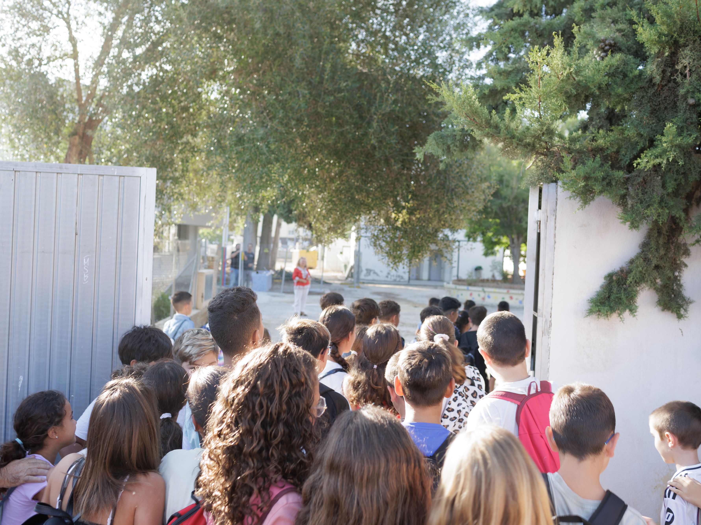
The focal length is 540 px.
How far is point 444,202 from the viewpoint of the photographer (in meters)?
7.21

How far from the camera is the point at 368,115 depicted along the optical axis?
21.7ft

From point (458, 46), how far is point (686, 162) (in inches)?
144

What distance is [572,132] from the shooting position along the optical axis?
4.45 m

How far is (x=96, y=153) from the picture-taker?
8.53 meters

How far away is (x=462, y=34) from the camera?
684 cm

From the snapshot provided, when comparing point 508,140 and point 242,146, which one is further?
point 242,146

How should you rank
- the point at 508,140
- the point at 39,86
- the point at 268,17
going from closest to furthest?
the point at 508,140 → the point at 268,17 → the point at 39,86

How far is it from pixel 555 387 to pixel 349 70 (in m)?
4.43

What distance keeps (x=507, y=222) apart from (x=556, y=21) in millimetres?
21050

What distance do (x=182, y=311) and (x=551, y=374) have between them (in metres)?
3.87

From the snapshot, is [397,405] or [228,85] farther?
[228,85]

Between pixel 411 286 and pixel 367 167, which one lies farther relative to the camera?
pixel 411 286

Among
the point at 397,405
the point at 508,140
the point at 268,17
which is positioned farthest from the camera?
the point at 268,17

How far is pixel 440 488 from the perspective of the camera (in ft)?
4.90

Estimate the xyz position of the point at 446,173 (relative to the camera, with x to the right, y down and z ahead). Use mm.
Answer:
(1285, -1181, 7154)

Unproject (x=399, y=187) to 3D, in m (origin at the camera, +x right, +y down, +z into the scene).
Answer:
(0.64, -0.99, 7.06)

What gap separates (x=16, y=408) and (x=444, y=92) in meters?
3.51

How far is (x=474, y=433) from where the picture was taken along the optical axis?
1.50 metres

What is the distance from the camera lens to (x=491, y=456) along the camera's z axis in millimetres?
1440

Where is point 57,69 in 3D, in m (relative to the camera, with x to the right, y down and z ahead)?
(-4.46, -2.93, 8.24)

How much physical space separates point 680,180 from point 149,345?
391 cm

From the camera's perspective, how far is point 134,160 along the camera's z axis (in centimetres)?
773
